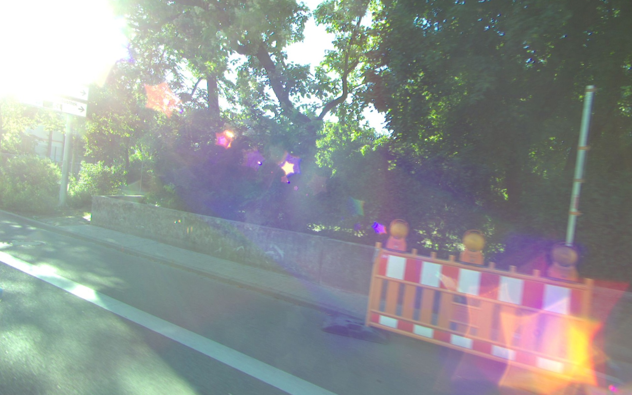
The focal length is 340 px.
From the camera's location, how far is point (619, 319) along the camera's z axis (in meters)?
3.91

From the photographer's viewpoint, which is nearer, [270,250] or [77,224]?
[270,250]

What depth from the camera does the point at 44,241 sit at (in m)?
7.10

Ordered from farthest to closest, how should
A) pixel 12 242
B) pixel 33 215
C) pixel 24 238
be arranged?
pixel 33 215 → pixel 24 238 → pixel 12 242

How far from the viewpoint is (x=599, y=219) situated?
196 inches

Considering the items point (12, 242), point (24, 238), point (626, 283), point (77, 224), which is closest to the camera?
point (626, 283)

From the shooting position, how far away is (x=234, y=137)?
10053 millimetres

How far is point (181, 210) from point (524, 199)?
8.10 meters

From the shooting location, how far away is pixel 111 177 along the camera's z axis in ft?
45.8

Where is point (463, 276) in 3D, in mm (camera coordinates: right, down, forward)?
(1612, 837, 3641)

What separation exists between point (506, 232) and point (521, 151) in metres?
1.57

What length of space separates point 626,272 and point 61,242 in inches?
407

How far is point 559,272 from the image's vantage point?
5.56 meters

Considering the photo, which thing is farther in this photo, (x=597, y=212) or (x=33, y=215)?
(x=33, y=215)

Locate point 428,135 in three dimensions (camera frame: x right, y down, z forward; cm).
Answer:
(235, -125, 701)

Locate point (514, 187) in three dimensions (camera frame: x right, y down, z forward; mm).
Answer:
(4586, -229, 7698)

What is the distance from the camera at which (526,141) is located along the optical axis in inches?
281

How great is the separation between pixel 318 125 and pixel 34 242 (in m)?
6.66

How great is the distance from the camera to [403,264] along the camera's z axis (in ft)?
12.9

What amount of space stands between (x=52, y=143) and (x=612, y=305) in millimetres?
83493

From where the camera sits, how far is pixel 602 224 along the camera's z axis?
16.4 ft

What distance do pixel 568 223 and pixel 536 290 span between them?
8.87ft

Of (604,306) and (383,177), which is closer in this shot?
(604,306)
